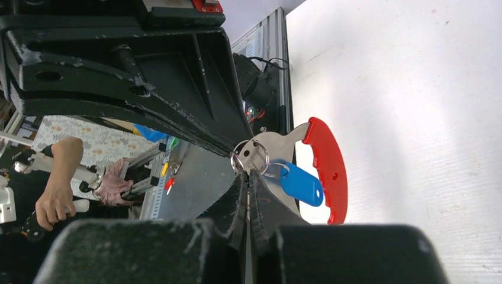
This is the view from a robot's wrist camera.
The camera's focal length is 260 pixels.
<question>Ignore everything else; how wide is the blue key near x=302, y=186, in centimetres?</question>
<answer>approximately 2.1 centimetres</answer>
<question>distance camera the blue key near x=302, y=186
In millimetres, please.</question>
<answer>approximately 179 millimetres</answer>
